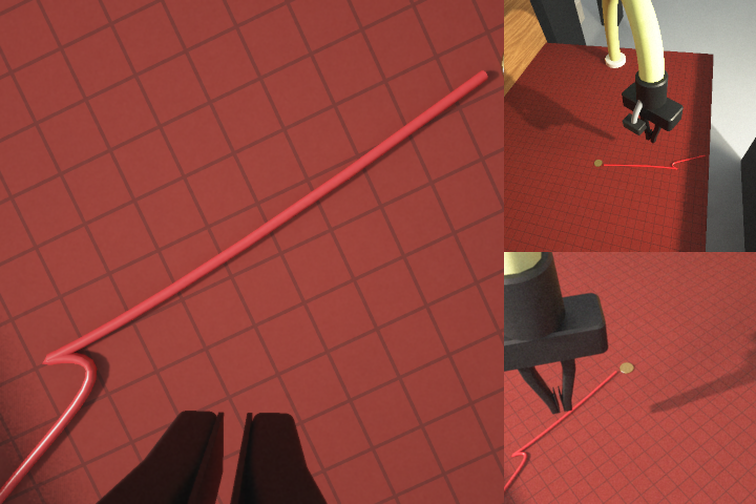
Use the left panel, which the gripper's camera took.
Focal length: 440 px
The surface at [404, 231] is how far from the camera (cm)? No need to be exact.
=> 19 centimetres
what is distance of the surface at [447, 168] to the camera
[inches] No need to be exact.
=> 7 inches
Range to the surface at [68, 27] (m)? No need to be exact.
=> 0.19 metres
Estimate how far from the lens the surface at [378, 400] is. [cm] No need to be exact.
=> 19 centimetres
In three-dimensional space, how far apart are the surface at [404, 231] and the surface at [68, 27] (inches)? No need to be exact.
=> 7 inches
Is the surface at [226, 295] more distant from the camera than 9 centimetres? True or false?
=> true
